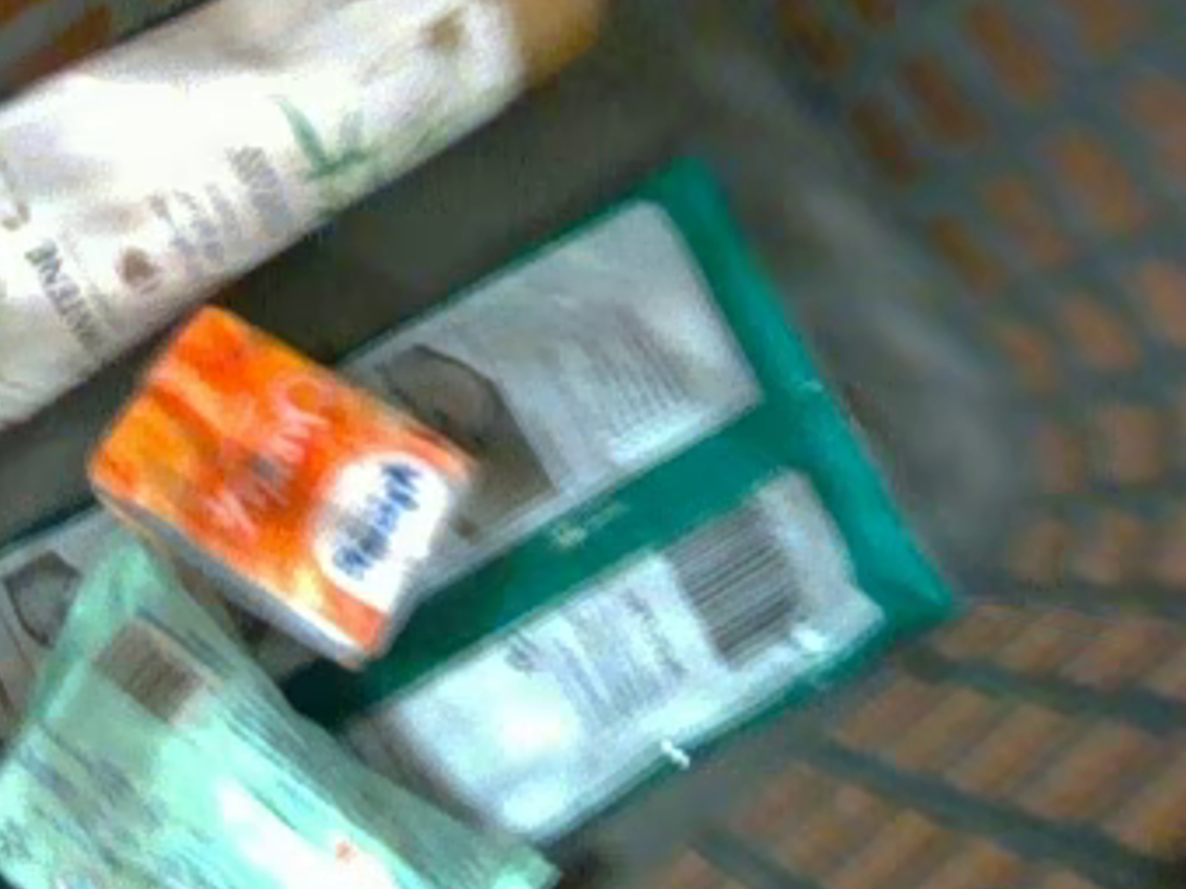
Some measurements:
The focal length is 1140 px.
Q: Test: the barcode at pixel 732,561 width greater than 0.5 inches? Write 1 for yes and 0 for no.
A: 1
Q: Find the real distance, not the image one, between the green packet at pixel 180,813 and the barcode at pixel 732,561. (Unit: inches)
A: ~5.9 inches
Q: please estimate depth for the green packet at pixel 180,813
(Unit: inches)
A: ~9.6 inches
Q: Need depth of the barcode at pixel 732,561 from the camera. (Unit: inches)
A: ~11.6 inches
